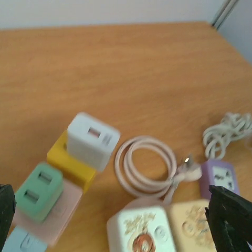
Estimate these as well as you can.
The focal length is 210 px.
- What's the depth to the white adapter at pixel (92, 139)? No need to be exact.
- 20 centimetres
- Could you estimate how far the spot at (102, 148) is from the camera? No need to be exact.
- 20 centimetres
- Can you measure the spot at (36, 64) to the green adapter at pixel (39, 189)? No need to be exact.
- 33 centimetres
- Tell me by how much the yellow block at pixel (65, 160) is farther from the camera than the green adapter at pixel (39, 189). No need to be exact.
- 7 centimetres
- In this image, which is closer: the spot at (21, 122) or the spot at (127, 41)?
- the spot at (21, 122)
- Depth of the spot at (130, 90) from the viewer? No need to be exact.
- 44 centimetres
